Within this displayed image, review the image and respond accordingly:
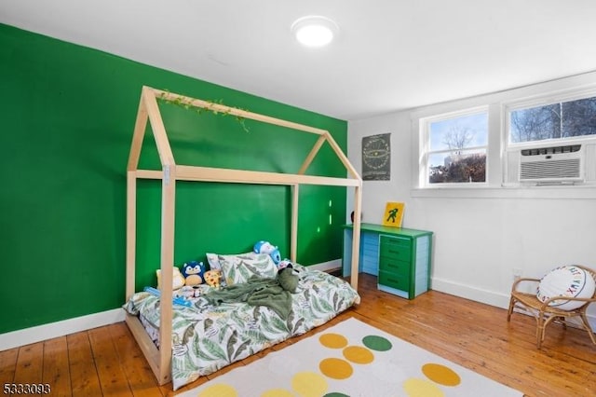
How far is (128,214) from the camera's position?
2426 mm

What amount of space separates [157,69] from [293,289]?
2.45 m

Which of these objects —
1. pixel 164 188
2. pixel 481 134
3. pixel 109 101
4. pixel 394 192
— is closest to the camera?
pixel 164 188

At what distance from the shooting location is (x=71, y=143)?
7.46 feet

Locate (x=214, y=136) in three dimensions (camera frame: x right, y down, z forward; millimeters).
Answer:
(-899, -668, 3020)

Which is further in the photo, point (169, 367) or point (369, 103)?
point (369, 103)

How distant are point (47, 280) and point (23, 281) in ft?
0.44

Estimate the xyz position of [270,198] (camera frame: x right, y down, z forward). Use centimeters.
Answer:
(-35, 1, 355)

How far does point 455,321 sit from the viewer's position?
2.72 meters

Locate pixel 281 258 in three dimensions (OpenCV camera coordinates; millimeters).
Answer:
(-214, 787, 3670)

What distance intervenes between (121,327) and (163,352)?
0.98 meters

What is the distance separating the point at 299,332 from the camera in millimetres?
2395

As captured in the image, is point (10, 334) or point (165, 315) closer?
point (165, 315)

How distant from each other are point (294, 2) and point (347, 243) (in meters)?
3.12

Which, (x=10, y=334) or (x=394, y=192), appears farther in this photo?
(x=394, y=192)

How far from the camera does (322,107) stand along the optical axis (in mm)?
3834

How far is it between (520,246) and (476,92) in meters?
1.72

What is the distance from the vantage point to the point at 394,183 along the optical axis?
4.02m

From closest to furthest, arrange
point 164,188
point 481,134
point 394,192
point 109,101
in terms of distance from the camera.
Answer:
point 164,188
point 109,101
point 481,134
point 394,192

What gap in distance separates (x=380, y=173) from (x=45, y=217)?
3.80 meters

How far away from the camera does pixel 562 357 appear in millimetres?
2156

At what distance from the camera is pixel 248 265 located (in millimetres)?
2977

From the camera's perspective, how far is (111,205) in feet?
8.05
